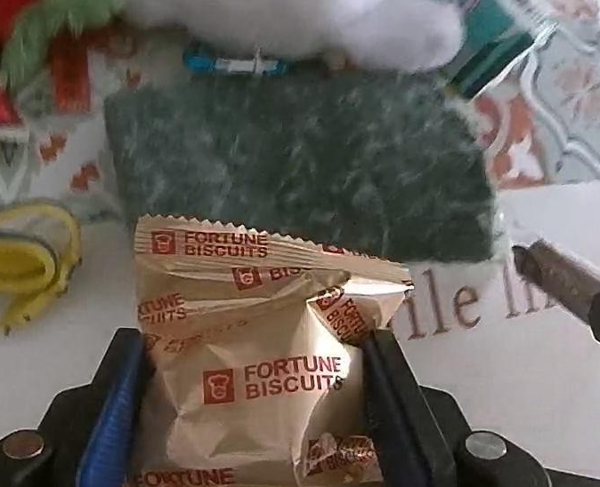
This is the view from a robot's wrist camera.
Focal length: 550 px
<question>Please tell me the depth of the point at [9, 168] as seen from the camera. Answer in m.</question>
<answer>0.180 m</answer>
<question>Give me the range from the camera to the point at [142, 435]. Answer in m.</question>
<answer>0.098 m</answer>
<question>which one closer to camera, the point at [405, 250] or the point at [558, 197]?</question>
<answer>the point at [405, 250]</answer>
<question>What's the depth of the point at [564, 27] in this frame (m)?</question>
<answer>0.275 m</answer>
